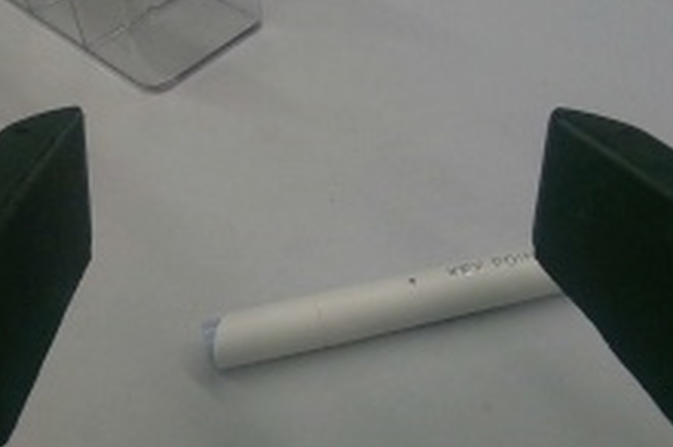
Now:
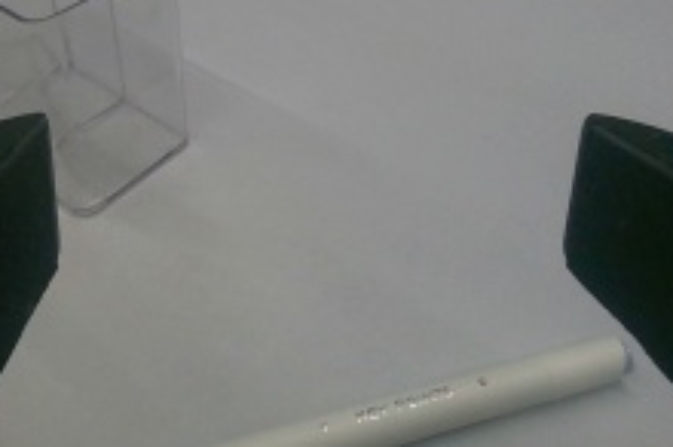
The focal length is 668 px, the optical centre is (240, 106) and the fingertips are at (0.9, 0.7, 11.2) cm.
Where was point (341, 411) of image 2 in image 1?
[428, 269]
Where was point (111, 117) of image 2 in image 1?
[182, 2]
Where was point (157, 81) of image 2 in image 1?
out of view
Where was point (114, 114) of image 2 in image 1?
out of view
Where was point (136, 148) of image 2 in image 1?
[207, 30]
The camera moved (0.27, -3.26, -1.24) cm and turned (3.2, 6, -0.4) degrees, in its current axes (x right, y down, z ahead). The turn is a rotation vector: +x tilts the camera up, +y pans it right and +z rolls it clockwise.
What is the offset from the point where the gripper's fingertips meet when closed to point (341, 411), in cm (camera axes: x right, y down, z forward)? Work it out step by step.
In image 1: (428, 269)
Lens distortion: small
Without the rotation = (428, 269) rotated by (-3.2, -6, 0.4) degrees = (355, 306)
Disparity in y = 306 − 411 = -105 px
Pixels from centre = 306 − 106 = 200 px
Depth = (focal length × move down − pixels from centre × move ahead) ÷ disparity = (668 × (-3.26) − 200 × (-1.24)) ÷ (-105) = (-2177.68 − (-248)) ÷ (-105) = -1929.68 ÷ (-105) = 18.4 cm
Right of the camera = (x − centre x) × depth ÷ focal length = (341 − 240) × 18.4 ÷ 668 = 2.8 cm
Down from the camera = (y − centre y) × depth ÷ focal length = (411 − 106) × 18.4 ÷ 668 = 8.4 cm
From the fingertips = (right, down, depth) − fingertips = (2.8, 8.4, 18.4) − (0.9, 0.7, 11.2) = (1.9, 7.7, 7.2) cm
Between the fingers? no
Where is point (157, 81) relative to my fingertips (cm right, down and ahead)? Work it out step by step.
In image 1: out of view, so can't triangulate
Depth by eye ≈ 24.7 cm
Right of the camera = (x − centre x) × depth ÷ focal length = (157 − 240) × 24.7 ÷ 668 = -3.1 cm
Down from the camera = (y − centre y) × depth ÷ focal length = (81 − 106) × 24.7 ÷ 668 = -0.9 cm
From the fingertips = (right, down, depth) − fingertips = (-3.1, -0.9, 24.7) − (0.9, 0.7, 11.2) = (-4.0, -1.6, 13.5) cm
Between the fingers? no
